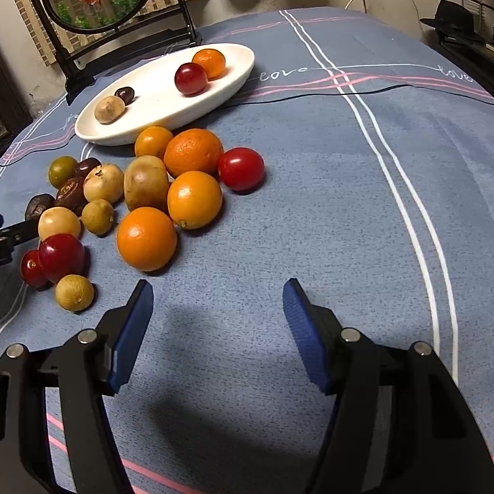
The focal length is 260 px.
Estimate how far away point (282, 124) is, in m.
0.22
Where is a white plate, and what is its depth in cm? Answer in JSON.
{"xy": [159, 103], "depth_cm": 31.9}
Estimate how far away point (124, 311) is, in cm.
8.8
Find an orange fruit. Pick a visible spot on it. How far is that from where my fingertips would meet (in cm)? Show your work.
Where the fingertips would meet: at (222, 289), depth ~ 12.9 cm
Orange fruit: at (145, 234), depth ~ 14.3 cm
Ahead = object depth - fingertip depth = 14.3 - 12.9 = 1.4 cm
Right of the fingertips ~ -4.3 cm
Down from the fingertips ~ -2.7 cm
Straight-line distance = sqrt(ahead**2 + right**2 + down**2) = sqrt(1.4**2 + (-4.3)**2 + (-2.7)**2) = 5.3 cm
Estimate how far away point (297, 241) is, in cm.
14.7
